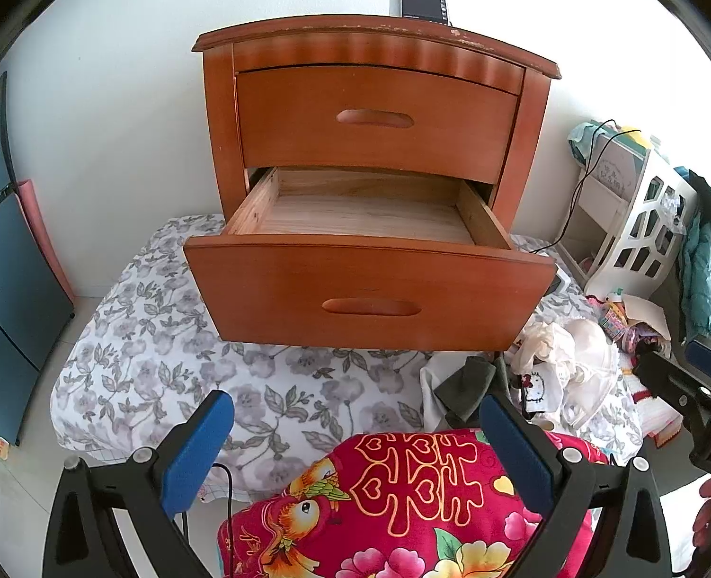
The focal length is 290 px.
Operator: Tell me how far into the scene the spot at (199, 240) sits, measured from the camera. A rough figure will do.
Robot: It's 0.25 meters away.
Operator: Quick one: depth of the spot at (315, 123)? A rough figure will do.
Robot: The depth is 0.34 meters.
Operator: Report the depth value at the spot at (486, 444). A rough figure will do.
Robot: The camera is 0.25 meters from the spot at (486, 444).
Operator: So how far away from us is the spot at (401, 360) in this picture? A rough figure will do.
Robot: It's about 0.47 meters away.
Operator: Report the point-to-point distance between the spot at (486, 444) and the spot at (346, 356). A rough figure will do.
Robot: About 0.28 meters apart.
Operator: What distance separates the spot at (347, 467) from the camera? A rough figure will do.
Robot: About 0.23 meters from the camera.
